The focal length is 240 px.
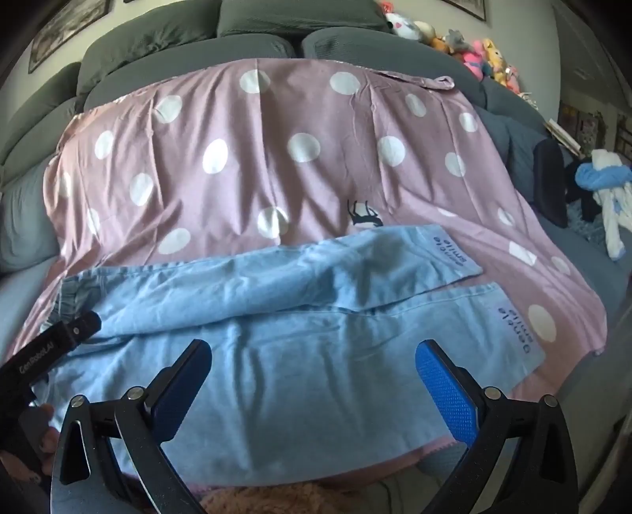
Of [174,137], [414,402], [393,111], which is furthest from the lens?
[393,111]

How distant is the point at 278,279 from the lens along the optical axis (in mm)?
256

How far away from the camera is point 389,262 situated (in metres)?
0.316

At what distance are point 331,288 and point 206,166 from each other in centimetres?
36.1

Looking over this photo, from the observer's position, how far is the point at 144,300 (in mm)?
246

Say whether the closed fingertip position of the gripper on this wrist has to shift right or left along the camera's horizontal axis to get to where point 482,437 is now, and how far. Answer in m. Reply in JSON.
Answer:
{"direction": "right", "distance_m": 0.045}

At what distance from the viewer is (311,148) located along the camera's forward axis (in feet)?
1.454

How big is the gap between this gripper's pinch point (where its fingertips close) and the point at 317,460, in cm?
11.9

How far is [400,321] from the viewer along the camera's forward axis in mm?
271

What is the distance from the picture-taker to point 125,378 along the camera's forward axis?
7.28 inches

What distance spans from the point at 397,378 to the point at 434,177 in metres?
0.476

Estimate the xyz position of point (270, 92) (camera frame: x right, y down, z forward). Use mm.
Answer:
(-94, -372, 401)

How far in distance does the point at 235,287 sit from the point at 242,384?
10.4cm

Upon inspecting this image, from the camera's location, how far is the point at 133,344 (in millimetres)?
218

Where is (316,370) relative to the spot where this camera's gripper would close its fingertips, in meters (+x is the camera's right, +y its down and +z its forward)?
(-0.001, 0.059, 0.092)

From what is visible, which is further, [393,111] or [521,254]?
[393,111]

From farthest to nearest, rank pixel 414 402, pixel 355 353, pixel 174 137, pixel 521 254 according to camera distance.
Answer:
pixel 174 137 → pixel 521 254 → pixel 355 353 → pixel 414 402

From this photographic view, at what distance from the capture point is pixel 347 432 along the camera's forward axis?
175mm

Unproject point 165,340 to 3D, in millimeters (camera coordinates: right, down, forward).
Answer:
(-170, 78, 230)

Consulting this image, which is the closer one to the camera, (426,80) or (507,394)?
(507,394)

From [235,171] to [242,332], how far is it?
1.005 feet

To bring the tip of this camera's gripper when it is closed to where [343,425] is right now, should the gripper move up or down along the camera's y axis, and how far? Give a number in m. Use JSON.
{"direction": "down", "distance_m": 0.098}

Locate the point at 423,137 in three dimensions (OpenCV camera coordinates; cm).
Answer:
(26.3, -32.7, 48.5)

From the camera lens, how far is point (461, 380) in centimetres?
7.2

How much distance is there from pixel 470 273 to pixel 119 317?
48.4 centimetres

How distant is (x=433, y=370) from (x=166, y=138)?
0.575m

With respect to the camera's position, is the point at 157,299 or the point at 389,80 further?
the point at 389,80
